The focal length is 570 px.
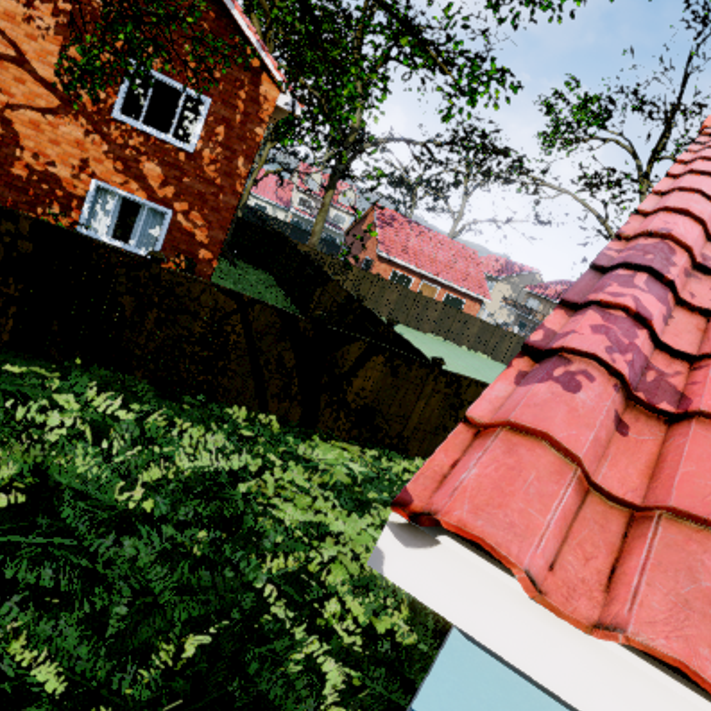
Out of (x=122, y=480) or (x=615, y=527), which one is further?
(x=122, y=480)

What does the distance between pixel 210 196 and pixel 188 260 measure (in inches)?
74.6

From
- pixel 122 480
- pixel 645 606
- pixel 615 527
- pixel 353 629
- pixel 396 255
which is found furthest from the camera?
pixel 396 255

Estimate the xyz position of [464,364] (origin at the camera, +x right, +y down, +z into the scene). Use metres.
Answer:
(6.41, 0.56, 32.98)

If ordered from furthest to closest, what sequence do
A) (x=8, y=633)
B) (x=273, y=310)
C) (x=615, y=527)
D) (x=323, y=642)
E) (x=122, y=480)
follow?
(x=273, y=310) → (x=122, y=480) → (x=323, y=642) → (x=8, y=633) → (x=615, y=527)

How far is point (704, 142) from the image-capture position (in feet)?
17.4

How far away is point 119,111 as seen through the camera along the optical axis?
14.7 metres

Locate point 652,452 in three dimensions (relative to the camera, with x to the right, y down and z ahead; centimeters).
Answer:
(108, 35, 201)

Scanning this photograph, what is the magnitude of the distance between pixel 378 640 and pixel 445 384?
709 cm

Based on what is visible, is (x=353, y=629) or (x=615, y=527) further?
(x=353, y=629)

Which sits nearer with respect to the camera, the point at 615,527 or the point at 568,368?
the point at 615,527

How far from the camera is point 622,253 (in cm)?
316

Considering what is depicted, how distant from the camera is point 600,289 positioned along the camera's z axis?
9.02 ft

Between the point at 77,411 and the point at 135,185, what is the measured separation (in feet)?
26.6

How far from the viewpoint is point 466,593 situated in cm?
164

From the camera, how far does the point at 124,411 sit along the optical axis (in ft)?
31.9

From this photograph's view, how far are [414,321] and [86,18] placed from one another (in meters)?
27.2

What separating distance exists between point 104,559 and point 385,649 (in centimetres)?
356

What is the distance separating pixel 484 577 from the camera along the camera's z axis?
5.32 ft

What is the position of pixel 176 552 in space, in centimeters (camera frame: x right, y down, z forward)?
(-217, 241, 701)

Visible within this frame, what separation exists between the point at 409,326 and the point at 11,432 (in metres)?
31.9

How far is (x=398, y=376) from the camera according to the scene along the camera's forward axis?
42.5 feet

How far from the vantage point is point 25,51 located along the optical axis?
545 inches
